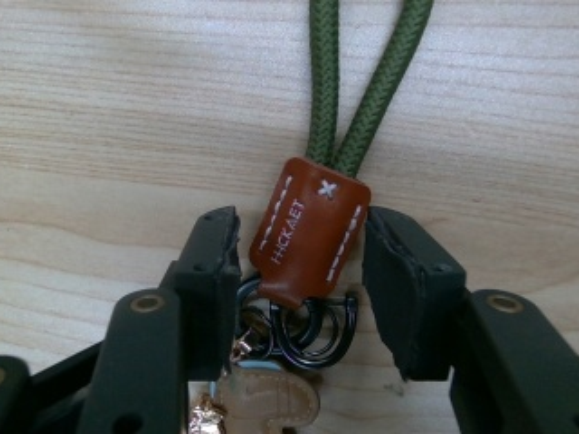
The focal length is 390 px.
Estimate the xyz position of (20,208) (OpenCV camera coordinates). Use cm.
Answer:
(-8.4, -0.3, 11.8)

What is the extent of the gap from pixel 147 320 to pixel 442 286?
5.1 centimetres

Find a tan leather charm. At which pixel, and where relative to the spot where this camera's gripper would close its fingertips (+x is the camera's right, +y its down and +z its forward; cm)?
[268, 404], offset (-1.0, 5.1, 0.7)

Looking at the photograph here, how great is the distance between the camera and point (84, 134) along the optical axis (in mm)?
113

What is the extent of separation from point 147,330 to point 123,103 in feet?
0.25

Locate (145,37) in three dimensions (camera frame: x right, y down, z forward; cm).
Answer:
(-4.0, -5.0, 10.7)

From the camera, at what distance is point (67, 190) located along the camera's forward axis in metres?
0.12

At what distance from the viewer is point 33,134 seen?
0.11 meters

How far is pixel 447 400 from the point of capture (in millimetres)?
124

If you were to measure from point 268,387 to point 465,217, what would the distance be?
76 millimetres

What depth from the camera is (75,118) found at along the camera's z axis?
11.2 cm

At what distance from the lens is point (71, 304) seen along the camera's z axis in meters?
0.12

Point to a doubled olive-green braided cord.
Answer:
(382, 91)

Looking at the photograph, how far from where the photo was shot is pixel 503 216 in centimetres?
11.2

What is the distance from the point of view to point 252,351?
11.8 cm
